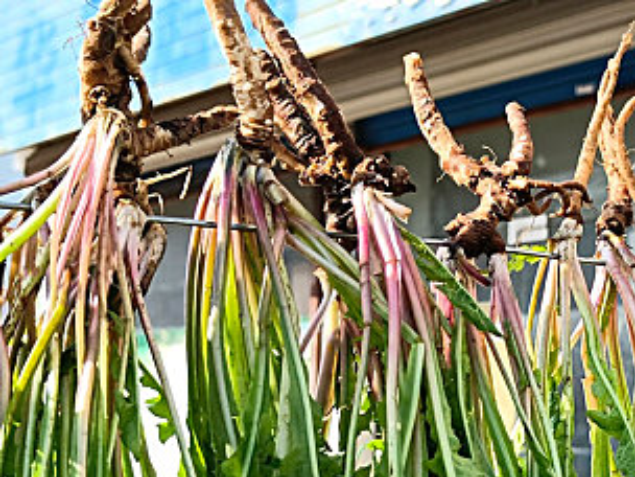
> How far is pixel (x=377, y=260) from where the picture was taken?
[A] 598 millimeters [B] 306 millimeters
A
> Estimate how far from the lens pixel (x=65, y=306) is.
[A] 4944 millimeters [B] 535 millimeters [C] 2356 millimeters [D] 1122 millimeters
B
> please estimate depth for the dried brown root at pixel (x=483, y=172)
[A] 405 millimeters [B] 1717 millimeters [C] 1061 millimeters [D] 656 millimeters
D
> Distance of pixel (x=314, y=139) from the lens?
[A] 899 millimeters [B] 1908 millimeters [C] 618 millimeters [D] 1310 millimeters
C
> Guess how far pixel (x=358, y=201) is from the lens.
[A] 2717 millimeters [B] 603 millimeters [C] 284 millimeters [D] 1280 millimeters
B
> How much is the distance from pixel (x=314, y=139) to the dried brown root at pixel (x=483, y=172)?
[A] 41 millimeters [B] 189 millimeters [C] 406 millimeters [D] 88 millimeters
D
